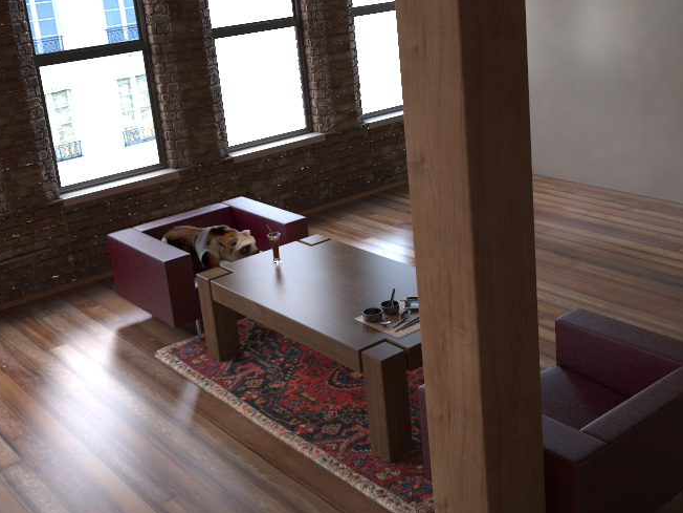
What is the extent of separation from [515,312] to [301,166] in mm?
5386

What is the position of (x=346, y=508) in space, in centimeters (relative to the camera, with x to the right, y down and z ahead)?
(3, 112, 423)

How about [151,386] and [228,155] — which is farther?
[228,155]

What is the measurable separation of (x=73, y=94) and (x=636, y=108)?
4608 mm

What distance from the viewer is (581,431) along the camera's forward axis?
3499mm

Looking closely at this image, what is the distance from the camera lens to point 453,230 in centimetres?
295

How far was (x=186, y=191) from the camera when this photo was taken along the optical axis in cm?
768

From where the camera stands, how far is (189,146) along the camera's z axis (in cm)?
759

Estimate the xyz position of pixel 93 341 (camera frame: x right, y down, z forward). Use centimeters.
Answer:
(-162, 55, 626)

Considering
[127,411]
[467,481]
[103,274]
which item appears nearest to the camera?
[467,481]

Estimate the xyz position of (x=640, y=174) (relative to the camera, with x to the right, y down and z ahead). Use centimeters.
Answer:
(262, -71, 795)

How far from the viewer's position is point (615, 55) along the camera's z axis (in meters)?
7.79

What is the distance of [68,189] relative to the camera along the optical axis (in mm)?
7236

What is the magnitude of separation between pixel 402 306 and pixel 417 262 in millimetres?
1738

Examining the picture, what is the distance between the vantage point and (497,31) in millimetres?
2757

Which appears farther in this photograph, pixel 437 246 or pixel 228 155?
pixel 228 155

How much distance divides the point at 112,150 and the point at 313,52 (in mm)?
1990

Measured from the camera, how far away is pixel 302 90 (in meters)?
8.34

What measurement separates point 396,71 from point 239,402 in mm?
4673

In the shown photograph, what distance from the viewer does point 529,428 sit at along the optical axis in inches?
129

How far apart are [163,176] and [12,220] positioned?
1205mm

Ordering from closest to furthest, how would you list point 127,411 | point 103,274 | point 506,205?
point 506,205
point 127,411
point 103,274

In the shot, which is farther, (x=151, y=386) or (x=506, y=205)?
(x=151, y=386)
